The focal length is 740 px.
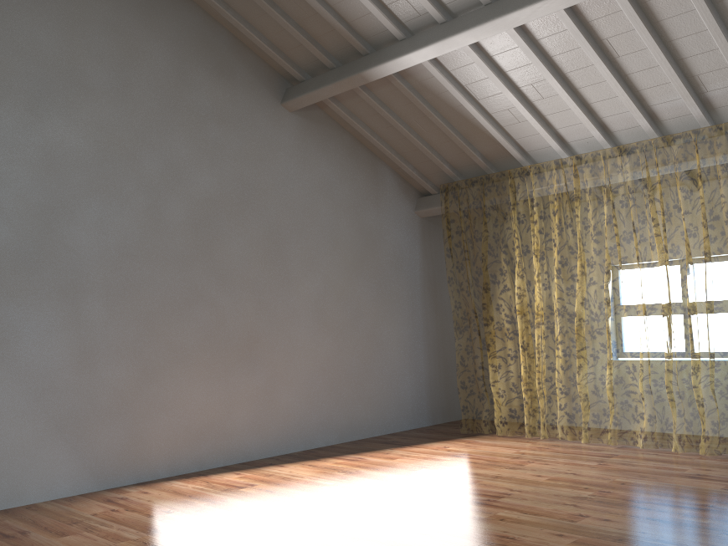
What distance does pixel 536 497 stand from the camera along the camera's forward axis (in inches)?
182

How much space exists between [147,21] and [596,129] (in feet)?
12.6

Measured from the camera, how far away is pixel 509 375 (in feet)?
55.7

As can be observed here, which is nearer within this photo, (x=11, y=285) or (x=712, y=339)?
(x=11, y=285)

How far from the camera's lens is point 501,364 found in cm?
1709

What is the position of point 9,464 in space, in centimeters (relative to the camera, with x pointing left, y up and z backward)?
(243, -132, -514)

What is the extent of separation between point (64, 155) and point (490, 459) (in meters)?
4.05

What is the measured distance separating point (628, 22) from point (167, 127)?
12.0ft

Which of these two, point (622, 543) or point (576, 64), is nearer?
point (622, 543)

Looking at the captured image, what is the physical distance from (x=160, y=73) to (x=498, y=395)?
20945 millimetres

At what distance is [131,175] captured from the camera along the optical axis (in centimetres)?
595

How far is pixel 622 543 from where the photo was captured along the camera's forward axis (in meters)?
3.59

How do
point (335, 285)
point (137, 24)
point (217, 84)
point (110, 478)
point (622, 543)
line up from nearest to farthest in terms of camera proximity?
1. point (622, 543)
2. point (110, 478)
3. point (137, 24)
4. point (217, 84)
5. point (335, 285)

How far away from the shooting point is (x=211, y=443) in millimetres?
6227

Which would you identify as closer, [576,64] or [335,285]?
[576,64]

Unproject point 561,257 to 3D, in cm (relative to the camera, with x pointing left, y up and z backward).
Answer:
(-427, 34, -1589)

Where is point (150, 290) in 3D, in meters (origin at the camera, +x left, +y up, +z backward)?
(1.70, -0.14, -5.97)

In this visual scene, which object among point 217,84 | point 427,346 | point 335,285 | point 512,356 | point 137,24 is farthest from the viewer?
point 512,356

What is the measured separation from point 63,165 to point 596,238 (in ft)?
39.1

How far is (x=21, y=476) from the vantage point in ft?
17.0

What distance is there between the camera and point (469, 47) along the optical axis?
5.86 meters

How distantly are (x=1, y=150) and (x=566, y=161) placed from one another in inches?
483

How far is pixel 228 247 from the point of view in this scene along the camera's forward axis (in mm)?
6512
